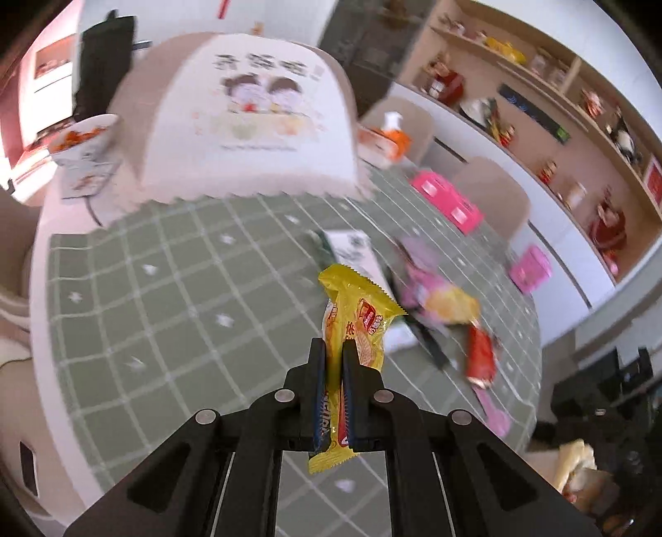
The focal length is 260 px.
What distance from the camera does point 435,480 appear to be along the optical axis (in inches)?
1.67

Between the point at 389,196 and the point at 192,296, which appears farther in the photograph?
the point at 389,196

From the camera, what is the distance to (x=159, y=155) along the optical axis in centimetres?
25.3

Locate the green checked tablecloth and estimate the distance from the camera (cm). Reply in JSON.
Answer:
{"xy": [166, 314], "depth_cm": 20.1}

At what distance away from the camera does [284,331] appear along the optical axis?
237mm

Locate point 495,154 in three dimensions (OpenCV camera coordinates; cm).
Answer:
(78.9, -60.6, 93.8)

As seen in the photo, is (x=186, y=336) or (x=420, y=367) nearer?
(x=186, y=336)

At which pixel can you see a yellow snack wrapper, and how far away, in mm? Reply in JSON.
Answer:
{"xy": [356, 318], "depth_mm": 126}

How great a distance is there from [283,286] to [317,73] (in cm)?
34.9

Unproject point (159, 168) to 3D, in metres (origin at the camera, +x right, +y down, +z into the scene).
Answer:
(-0.233, -0.149, 0.260)

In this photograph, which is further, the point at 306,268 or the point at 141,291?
the point at 306,268

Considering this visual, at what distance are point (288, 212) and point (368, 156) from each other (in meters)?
0.30

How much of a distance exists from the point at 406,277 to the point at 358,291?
0.23 metres

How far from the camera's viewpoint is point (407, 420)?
67 mm

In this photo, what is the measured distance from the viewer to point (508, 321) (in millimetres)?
377

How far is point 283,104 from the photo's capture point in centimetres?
31.2

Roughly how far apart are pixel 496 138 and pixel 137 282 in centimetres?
147.0

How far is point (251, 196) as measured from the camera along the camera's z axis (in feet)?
1.10

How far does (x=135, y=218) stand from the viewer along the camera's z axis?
9.58 inches
